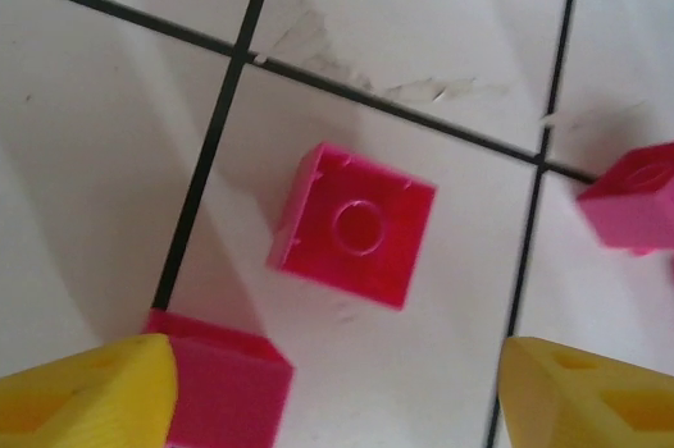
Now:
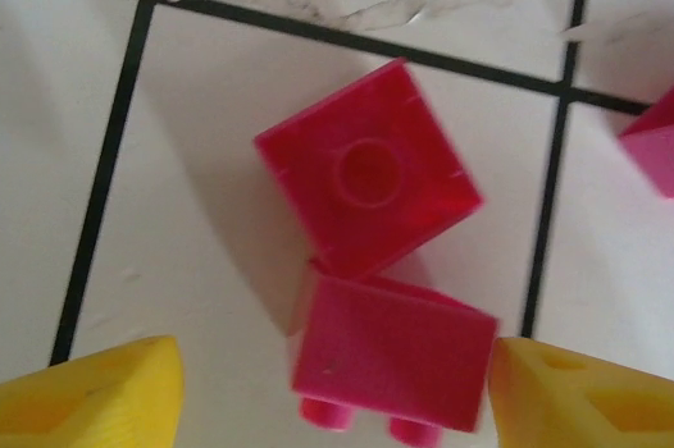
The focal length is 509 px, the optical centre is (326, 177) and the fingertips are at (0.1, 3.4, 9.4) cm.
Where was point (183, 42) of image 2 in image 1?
[264, 95]
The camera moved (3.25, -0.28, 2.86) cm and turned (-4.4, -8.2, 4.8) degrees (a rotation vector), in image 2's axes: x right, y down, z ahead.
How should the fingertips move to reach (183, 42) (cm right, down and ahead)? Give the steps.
Match in image 1: (264, 95)
Lens distortion: small
Corrected for the turn = (264, 95) rotated by (4.4, 8.2, -4.8) degrees = (328, 58)
Shift in x = 328 - 183 = 145 px
Pixels from centre = 328 - 326 = 2 px
Depth = (focal length * move right - pixels from centre * move ahead) / shift = (509 * 3.25 - 2 * 2.86) / 145 = (1654.25 - 5.72) / 145 = 1648.53 / 145 = 11.4 cm
Right of the camera = (x - centre x) * depth / focal length = (183 - 326) * 11.4 / 509 = -3.2 cm
Down from the camera = (y - centre y) * depth / focal length = (42 - 177) * 11.4 / 509 = -3.0 cm
From the fingertips = (right, down, depth) - fingertips = (-3.2, -3.0, 11.4) - (0.1, 3.4, 9.4) = (-3.3, -6.4, 2.0) cm
Between the fingers? no
